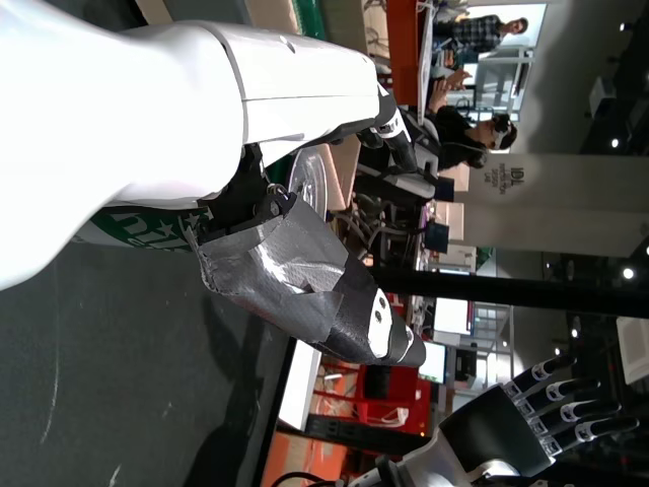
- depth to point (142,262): 26.5 centimetres
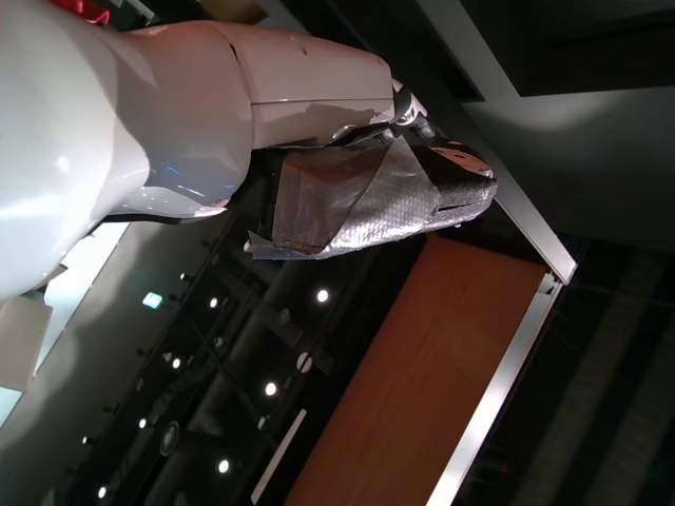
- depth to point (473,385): 59.8 centimetres
